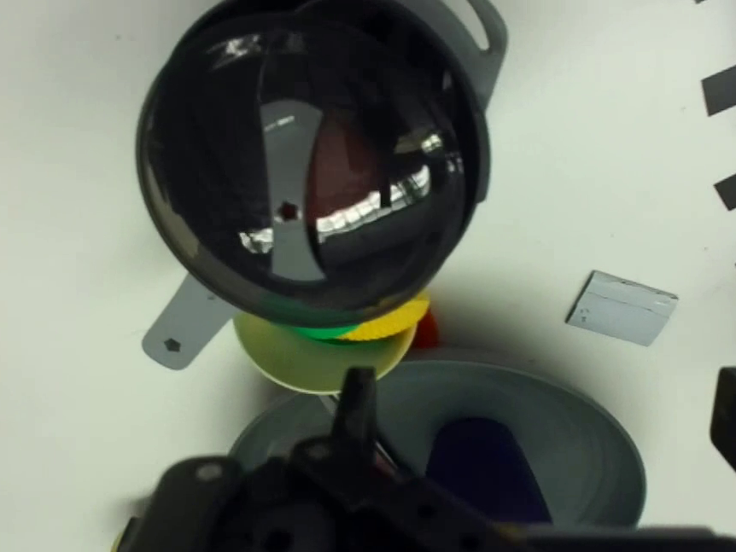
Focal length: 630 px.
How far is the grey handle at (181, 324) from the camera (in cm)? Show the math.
True size ≈ 2.2 cm
Endpoints: (163, 311), (207, 343)
Size in pixels = √((207 − 163)² + (343 − 311)²) = 54 px
Distance = focal length × true size ÷ size in pixels = 630 × 2.2 ÷ 54 = 25.7 cm
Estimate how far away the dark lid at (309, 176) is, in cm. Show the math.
True size ≈ 10.7 cm
Endpoints: (160, 74), (439, 266)
Size in pixels = √((439 − 160)² + (266 − 74)²) = 339 px
Distance = focal length × true size ÷ size in pixels = 630 × 10.7 ÷ 339 = 19.9 cm
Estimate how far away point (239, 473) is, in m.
0.110
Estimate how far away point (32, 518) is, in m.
0.458
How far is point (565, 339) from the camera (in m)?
0.361
